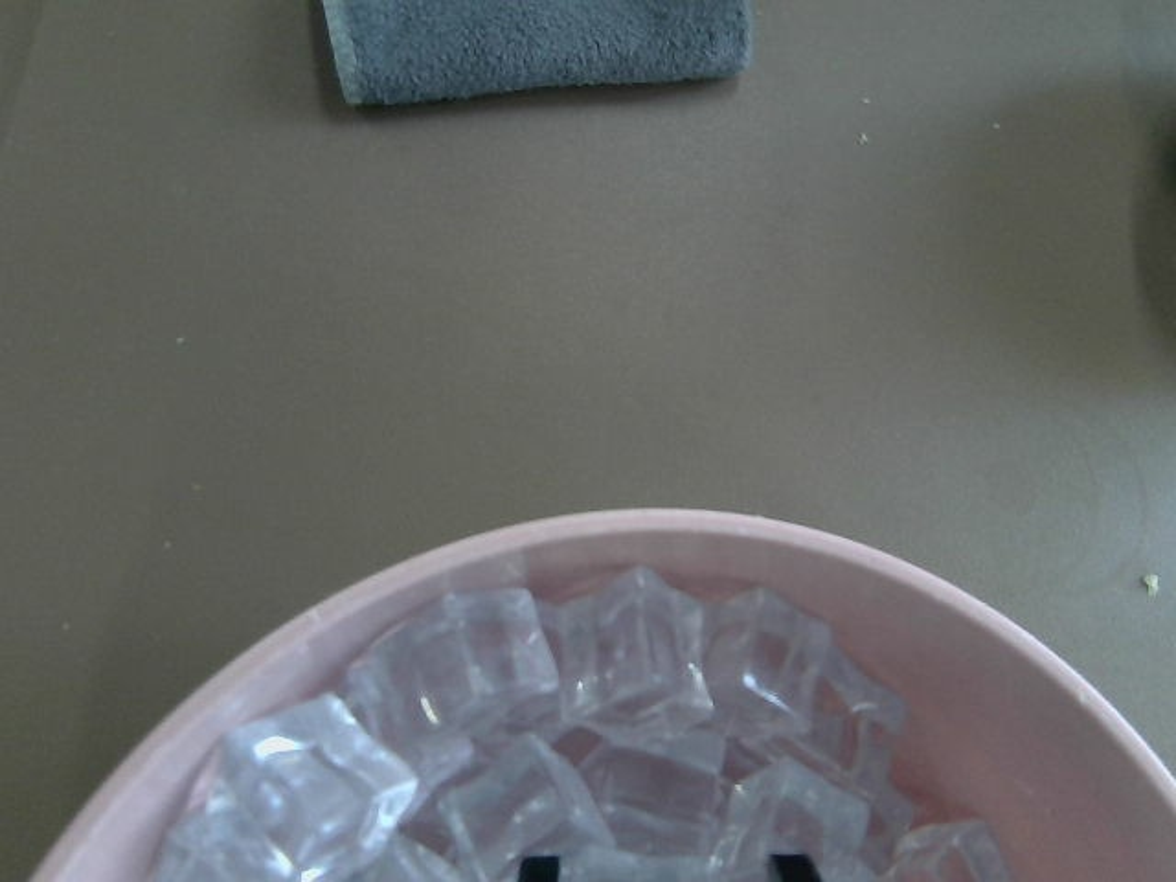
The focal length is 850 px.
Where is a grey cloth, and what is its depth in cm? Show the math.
Position in the image: (401, 50)
Edges: (335, 52), (750, 52)
Size in pixels = 750 − 335 = 415 px
Physical size ≈ 12.1 cm
Depth = focal length × physical size ÷ size in pixels = 850 × 12.1 ÷ 415 = 24.8 cm
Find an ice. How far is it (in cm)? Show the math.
Position in the image: (528, 807)
Edges: (456, 846), (582, 783)
Size in pixels = √((582 − 456)² + (846 − 783)²) = 141 px
Physical size ≈ 2.6 cm
Depth = focal length × physical size ÷ size in pixels = 850 × 2.6 ÷ 141 = 15.7 cm
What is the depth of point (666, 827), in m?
0.17
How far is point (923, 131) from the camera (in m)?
0.27
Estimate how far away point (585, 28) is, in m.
0.25
